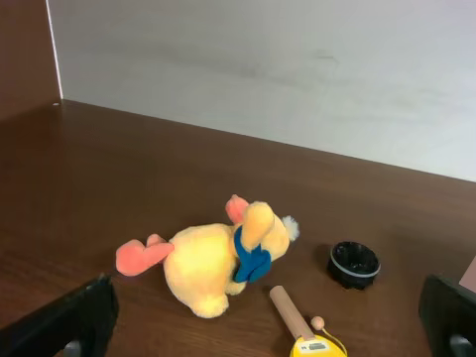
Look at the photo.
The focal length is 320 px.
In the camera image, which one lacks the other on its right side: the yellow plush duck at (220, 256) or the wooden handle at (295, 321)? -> the wooden handle
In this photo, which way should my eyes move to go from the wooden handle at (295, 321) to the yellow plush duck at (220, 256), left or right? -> left
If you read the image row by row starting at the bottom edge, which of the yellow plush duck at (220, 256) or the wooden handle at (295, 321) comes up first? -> the wooden handle
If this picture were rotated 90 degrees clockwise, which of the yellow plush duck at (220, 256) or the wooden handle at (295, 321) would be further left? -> the wooden handle
